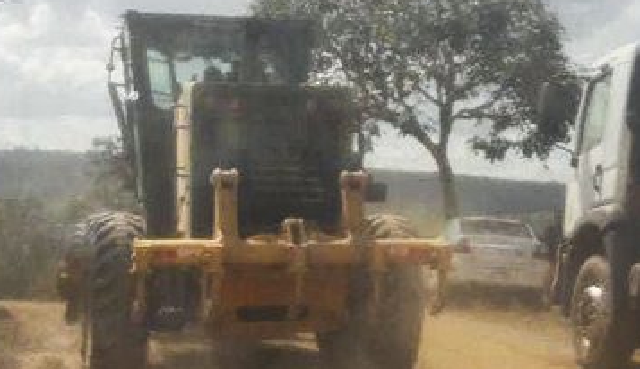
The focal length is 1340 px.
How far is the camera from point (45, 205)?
23.3 m

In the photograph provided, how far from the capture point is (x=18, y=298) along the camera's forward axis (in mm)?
19417

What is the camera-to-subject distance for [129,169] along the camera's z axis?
13.6 meters

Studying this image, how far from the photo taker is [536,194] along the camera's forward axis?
53.6 metres

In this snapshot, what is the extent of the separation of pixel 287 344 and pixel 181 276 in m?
2.88

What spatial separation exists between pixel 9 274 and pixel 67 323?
18.1 ft

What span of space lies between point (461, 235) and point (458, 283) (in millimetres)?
1180

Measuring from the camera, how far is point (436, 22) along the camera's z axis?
26.0 m

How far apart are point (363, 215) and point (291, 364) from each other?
2242mm

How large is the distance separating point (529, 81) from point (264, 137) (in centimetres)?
1480

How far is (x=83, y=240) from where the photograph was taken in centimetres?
1173

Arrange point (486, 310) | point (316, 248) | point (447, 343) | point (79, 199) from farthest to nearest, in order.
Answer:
point (79, 199)
point (486, 310)
point (447, 343)
point (316, 248)

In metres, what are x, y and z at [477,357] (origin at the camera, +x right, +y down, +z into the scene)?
(1.64, 1.80, 13.86)

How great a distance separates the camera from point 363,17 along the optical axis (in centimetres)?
2637

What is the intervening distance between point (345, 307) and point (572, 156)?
3512 mm

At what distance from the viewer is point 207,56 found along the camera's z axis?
1294cm

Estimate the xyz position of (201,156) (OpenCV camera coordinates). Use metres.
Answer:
(-1.01, -0.24, 11.68)

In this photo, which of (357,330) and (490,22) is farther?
(490,22)

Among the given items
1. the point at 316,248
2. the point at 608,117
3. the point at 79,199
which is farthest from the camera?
the point at 79,199

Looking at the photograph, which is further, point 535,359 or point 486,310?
point 486,310

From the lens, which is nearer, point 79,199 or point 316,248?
point 316,248

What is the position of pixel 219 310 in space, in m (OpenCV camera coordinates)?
(-0.78, 0.99, 10.64)

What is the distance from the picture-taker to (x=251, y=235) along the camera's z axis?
38.2ft
